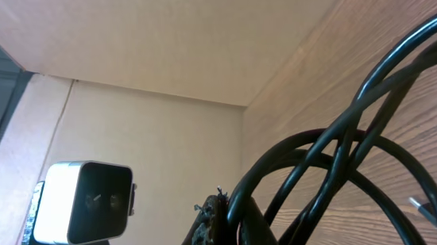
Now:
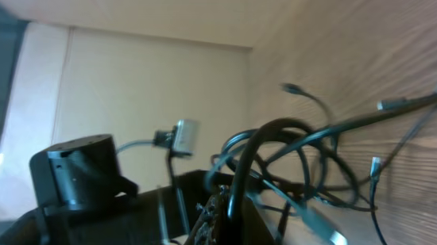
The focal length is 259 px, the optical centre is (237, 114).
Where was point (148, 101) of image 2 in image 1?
[140, 154]
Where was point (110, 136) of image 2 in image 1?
moved
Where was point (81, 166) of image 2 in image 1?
moved
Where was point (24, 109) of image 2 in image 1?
[10, 158]
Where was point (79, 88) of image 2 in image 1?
[72, 139]
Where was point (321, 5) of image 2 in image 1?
[312, 74]
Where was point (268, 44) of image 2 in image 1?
[262, 105]
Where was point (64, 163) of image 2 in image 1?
moved
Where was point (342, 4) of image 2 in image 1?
[331, 74]
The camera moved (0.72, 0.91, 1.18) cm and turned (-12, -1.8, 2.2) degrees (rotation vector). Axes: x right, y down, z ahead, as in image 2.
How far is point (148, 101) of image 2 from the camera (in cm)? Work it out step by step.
Match in image 1: (140, 154)
Lens distortion: small
Corrected for the turn = (140, 154) rotated by (12, 1.8, -2.2) degrees = (151, 103)
Disparity in x = 151 - 148 = 3 px, too small to triangulate
Estimated depth ≈ 94.1 cm
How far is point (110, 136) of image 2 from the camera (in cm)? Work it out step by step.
Match in image 1: it moved, so can't triangulate
Estimated depth ≈ 25.3 cm
